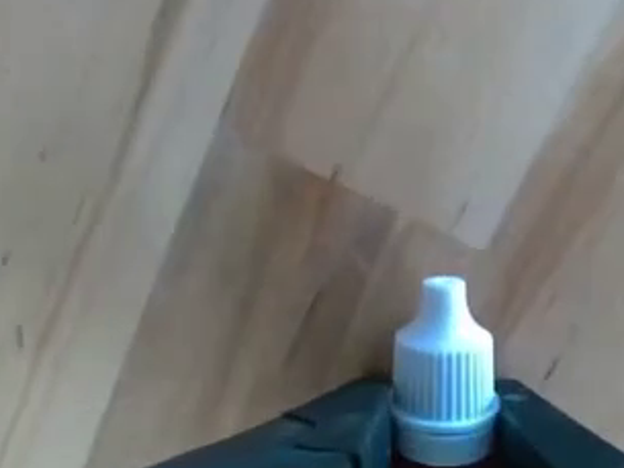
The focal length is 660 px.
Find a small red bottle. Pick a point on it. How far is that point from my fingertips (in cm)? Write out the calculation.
Where the fingertips would meet: at (447, 402), depth ≈ 10.9 cm
Small red bottle: at (444, 458), depth ≈ 8.7 cm
Ahead = object depth − fingertip depth = 8.7 − 10.9 = -2.2 cm
Right of the fingertips ≈ -0.2 cm
Down from the fingertips ≈ 0.4 cm
Distance = √(ahead² + right² + down²) = √((-2.2)² + (-0.2)² + 0.4²) = 2.2 cm
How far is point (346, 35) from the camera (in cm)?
8.1
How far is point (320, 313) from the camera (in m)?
0.09
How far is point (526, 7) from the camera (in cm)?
8.2
